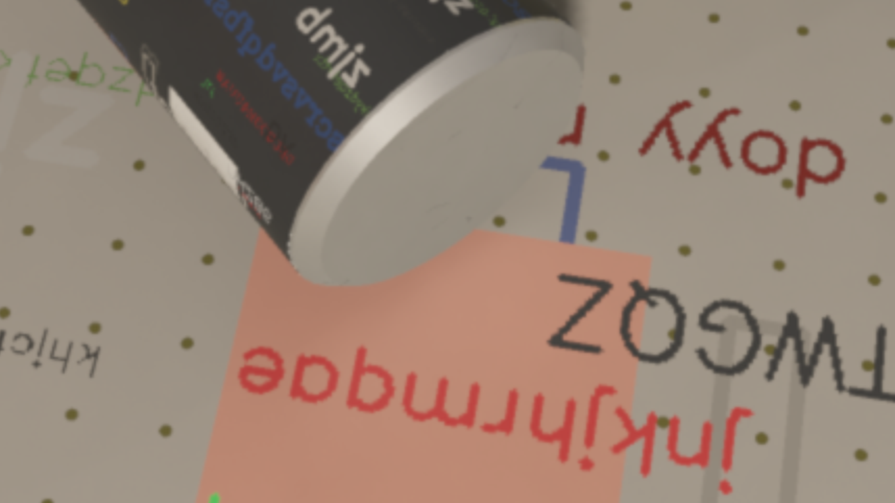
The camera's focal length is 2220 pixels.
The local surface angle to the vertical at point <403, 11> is 90°.
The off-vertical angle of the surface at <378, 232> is 0°.
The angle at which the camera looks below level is 63°.
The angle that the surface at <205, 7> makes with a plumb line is 46°.
